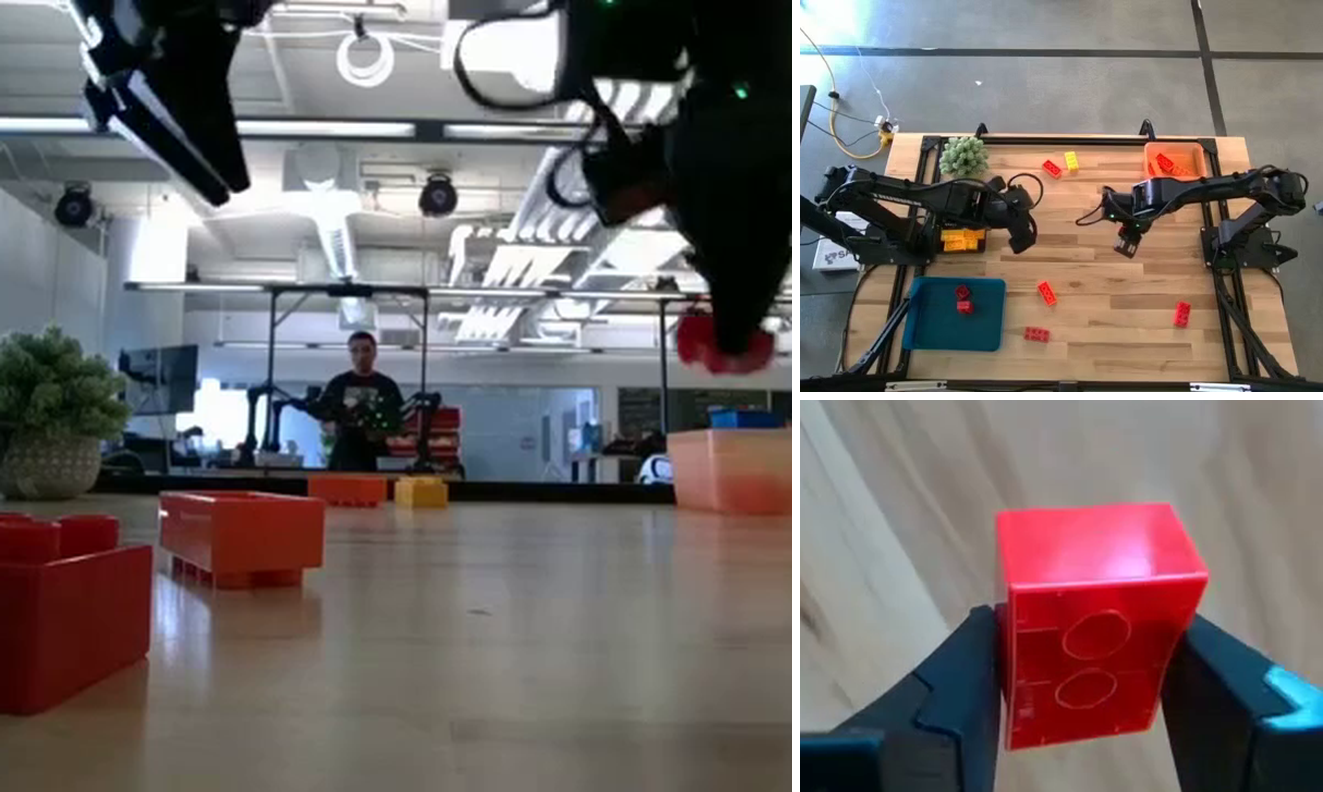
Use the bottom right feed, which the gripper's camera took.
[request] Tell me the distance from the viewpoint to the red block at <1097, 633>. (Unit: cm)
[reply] About 8.5 cm.
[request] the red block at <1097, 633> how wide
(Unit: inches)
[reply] Approximately 1.2 in.
